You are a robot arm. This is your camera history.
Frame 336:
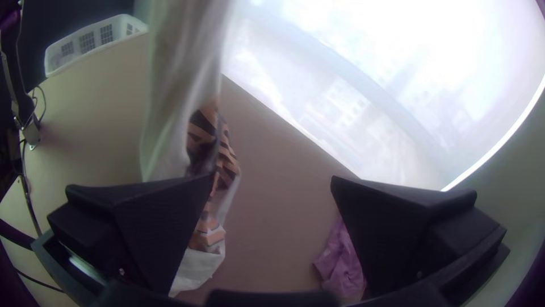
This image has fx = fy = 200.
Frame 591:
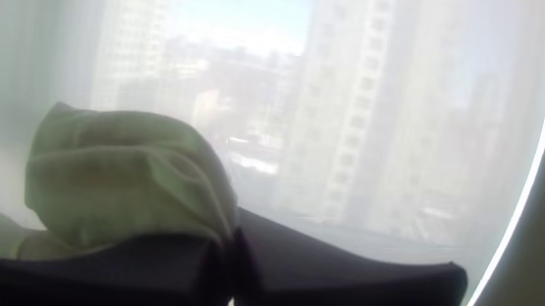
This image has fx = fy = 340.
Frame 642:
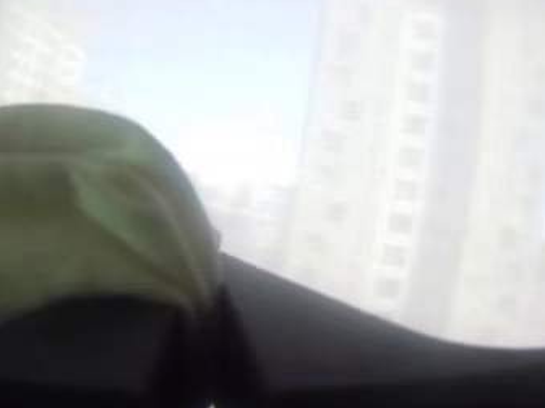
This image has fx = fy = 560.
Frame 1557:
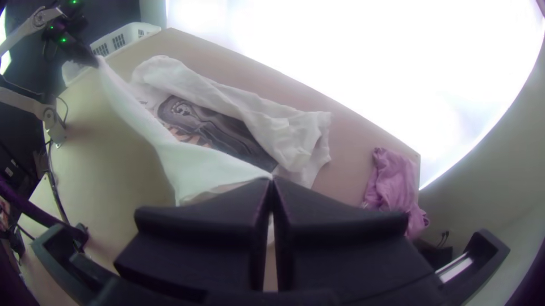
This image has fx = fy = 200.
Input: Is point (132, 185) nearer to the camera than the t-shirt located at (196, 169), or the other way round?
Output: t-shirt located at (196, 169)
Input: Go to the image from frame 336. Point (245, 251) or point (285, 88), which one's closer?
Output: point (245, 251)
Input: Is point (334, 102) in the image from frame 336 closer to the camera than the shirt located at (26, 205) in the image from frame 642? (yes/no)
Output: No.
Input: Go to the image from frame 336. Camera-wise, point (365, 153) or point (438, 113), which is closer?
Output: point (438, 113)
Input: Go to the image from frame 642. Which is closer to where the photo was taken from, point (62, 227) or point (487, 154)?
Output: point (62, 227)
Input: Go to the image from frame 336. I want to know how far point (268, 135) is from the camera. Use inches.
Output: 21.9
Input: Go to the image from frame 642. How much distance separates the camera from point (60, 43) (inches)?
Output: 31.5
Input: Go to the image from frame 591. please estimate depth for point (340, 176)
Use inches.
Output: 29.5
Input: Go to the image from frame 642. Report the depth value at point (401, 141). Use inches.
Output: 29.8
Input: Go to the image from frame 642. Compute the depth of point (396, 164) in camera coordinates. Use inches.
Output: 29.8
